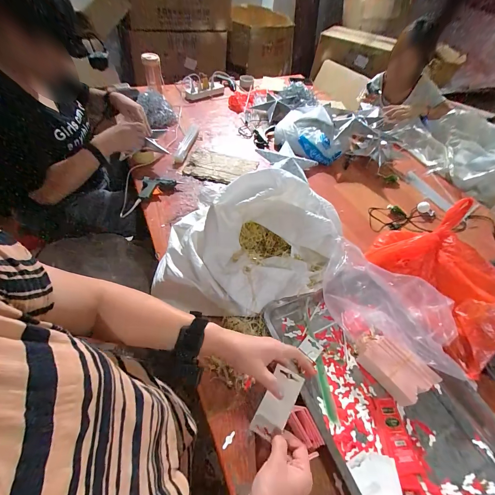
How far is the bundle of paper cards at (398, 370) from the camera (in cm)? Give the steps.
Edges: (357, 339), (416, 401)
Physical size ≈ 18.8 cm
Size in pixels = √((416 − 357)² + (401 − 339)²) = 86 px
Focal length ≈ 250 px
Distance = focal length × physical size ÷ size in pixels = 250 × 18.8 ÷ 86 = 54.7 cm
